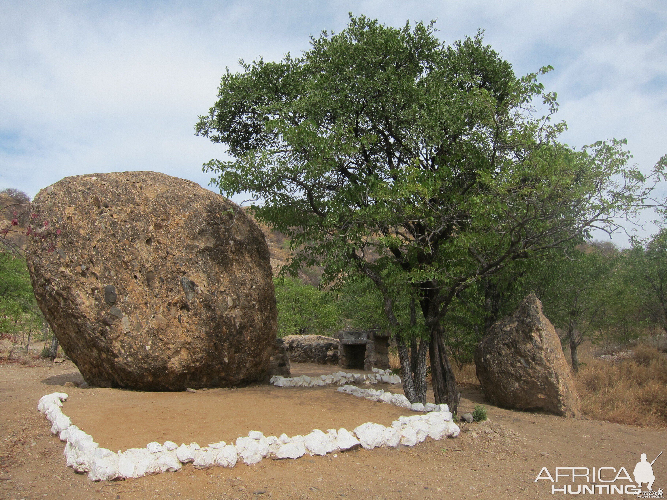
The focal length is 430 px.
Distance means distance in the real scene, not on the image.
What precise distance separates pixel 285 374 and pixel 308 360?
5.66 m

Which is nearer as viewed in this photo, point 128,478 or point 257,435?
point 128,478

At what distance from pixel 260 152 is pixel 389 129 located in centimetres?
272

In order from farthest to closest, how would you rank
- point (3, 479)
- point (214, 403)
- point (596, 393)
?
1. point (596, 393)
2. point (214, 403)
3. point (3, 479)

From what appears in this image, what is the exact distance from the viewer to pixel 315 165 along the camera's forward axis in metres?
7.41

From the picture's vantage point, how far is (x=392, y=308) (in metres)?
9.95

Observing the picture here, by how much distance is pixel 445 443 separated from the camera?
6699 mm

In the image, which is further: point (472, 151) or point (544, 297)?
point (544, 297)

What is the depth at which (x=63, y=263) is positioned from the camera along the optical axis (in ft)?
26.0

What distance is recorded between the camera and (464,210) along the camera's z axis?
25.0 ft

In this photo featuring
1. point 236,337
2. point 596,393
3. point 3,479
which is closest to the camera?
point 3,479

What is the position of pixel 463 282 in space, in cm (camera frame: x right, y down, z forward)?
(218, 55, 718)

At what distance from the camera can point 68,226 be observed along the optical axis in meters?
8.07

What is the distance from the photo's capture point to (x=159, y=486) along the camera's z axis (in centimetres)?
453

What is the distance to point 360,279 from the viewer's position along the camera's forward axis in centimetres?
900

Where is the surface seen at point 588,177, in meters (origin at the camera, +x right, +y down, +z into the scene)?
(3.97, -1.13, 6.68)

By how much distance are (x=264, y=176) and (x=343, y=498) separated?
208 inches

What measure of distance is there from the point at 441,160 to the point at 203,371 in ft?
20.6

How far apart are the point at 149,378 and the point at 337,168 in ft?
17.6

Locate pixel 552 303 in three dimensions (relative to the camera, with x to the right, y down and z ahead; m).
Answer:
(7.31, 1.78, 14.33)

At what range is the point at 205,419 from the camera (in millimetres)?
6281

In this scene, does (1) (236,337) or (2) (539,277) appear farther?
(2) (539,277)

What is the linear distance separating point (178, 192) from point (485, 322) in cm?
946
